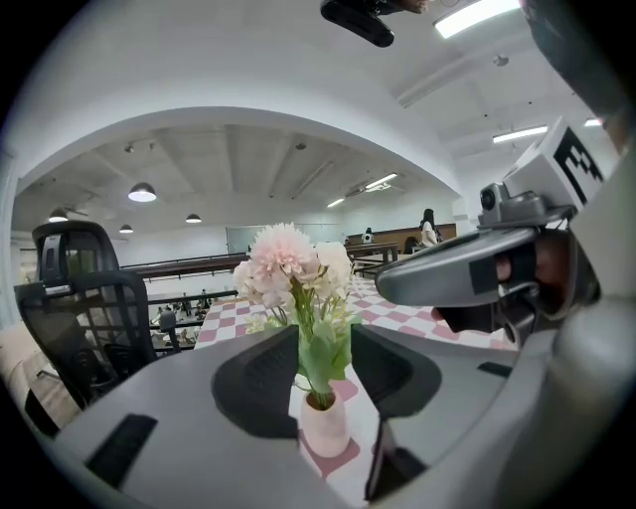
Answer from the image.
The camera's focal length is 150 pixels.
Query: camera to the surface at (349, 136) distance pls
a. 0.83 metres
b. 1.39 metres
Result: b
Query: Any idea how far the surface at (394, 318) is from the surface at (303, 161)?
a. 14.01 metres
b. 4.60 metres
c. 8.03 metres
Result: b
Query: How far is the surface at (303, 161) from where the picture was taken?
a. 3.97 metres
b. 2.54 metres
c. 6.20 metres
Result: a
Query: Find the distance between the surface at (256, 186) and the camera.
a. 11.14 metres
b. 5.32 metres
c. 2.54 metres
Result: b
Query: Estimate the distance from the camera to the surface at (228, 148).
a. 2.98 metres
b. 4.62 metres
c. 7.18 metres
Result: a
Query: How much deeper does the surface at (203, 239) sit in the image than the surface at (298, 166)?
a. 4.68 metres
b. 1.13 metres
c. 2.30 metres
Result: b
Query: Give me the range from the camera to the surface at (394, 318).
a. 0.75 metres
b. 1.16 metres
c. 0.49 metres
d. 1.79 metres
Result: c
